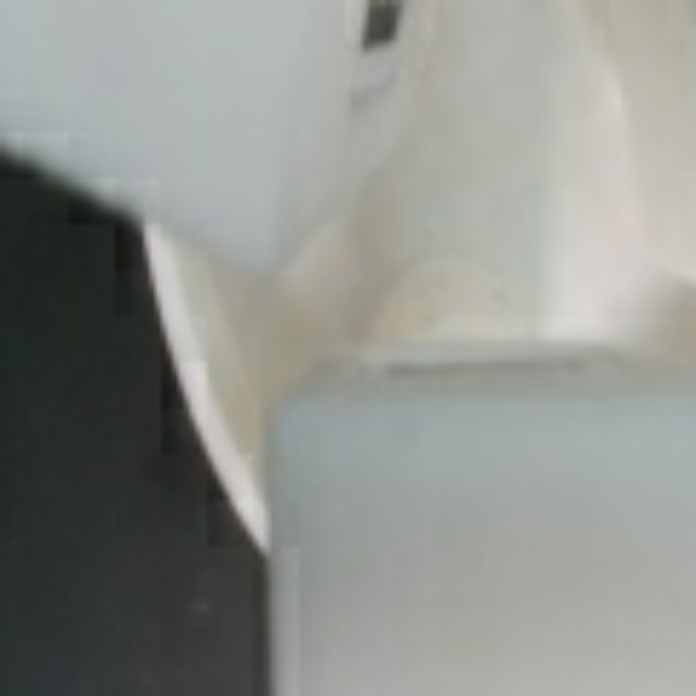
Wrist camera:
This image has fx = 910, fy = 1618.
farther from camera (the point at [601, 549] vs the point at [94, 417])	The point at [94, 417]
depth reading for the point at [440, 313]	14.8 cm
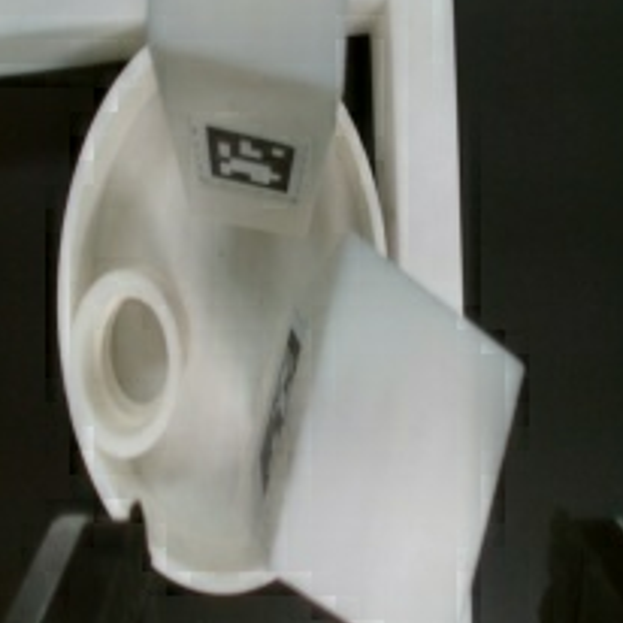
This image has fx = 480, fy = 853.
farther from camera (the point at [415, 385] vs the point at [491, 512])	The point at [491, 512]
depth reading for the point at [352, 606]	8.3 cm
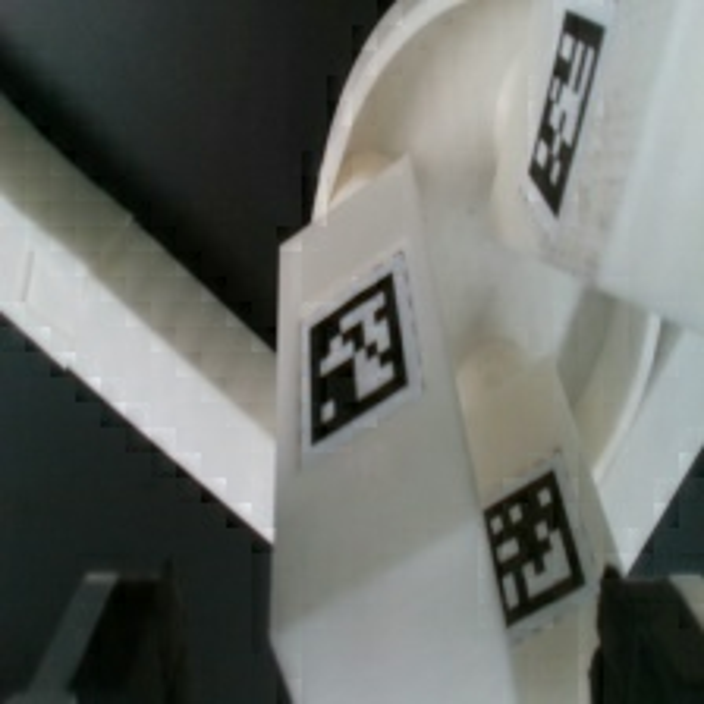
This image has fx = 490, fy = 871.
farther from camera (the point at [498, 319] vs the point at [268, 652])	The point at [268, 652]
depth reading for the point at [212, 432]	15.4 cm
